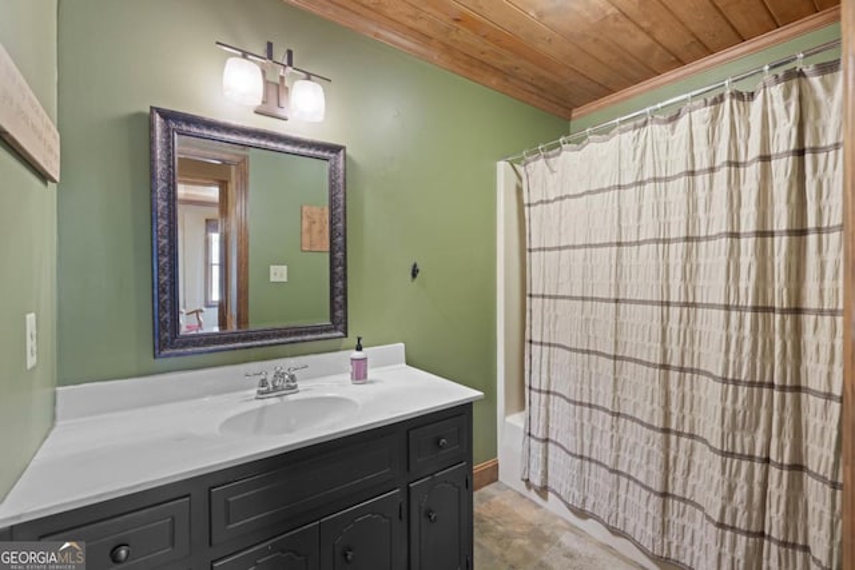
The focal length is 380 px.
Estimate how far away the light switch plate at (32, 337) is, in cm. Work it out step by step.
Endpoints: (31, 312), (31, 369)
True span: about 14.0 cm
Span in the image = 369 - 312 = 57 px
Depth = focal length * true span / span in the image = 380 * 14.0 / 57 = 93.3 cm
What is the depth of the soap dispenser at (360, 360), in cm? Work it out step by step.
Endpoints: (359, 335), (359, 384)
True span: about 20.2 cm
Span in the image = 384 - 335 = 49 px
Depth = focal length * true span / span in the image = 380 * 20.2 / 49 = 156.7 cm
